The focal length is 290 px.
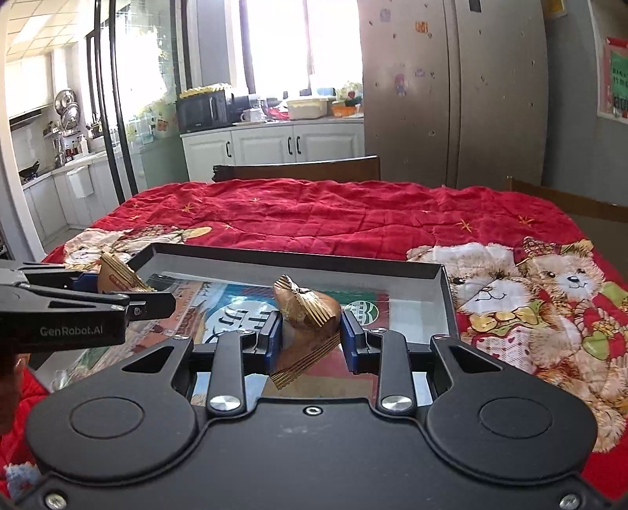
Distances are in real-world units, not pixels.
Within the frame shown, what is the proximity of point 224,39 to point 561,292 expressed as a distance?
2.54m

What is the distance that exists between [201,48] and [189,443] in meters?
2.67

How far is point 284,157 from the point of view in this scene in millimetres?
1803

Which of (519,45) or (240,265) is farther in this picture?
(519,45)

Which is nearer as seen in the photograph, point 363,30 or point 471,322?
point 471,322

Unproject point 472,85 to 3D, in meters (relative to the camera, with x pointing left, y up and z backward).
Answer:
(-0.709, 0.713, -1.005)

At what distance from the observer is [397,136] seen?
4.027 ft

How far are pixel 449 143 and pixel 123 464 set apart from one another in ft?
4.60

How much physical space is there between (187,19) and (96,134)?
6.367 ft

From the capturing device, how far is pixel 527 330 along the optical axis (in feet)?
0.62

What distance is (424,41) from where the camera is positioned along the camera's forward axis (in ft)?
3.20

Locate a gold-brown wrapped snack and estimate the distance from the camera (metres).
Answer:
[308, 309], 0.127 metres

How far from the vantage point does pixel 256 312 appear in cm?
25.2

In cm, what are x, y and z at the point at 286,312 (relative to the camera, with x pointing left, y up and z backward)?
(1.1, -2.9, -12.7)

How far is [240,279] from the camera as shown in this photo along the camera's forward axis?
0.956ft

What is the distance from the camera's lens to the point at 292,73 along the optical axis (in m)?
1.96

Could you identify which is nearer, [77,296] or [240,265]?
[77,296]

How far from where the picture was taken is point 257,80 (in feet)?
6.76
